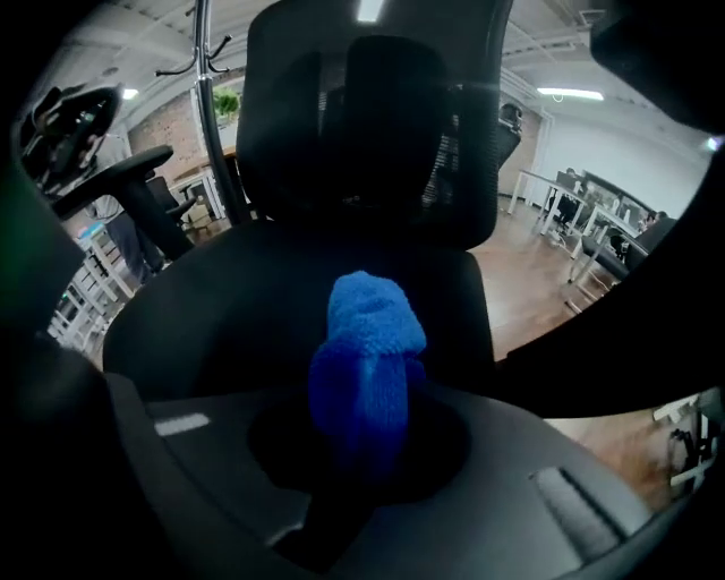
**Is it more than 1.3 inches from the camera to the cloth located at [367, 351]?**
Yes

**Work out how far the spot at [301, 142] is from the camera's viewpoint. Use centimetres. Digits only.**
20.0

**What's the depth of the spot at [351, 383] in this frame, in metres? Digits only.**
0.063

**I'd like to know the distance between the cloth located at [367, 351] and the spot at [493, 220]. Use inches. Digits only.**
10.2

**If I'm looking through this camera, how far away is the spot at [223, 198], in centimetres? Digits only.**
42.4

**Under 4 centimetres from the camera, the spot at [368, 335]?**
No

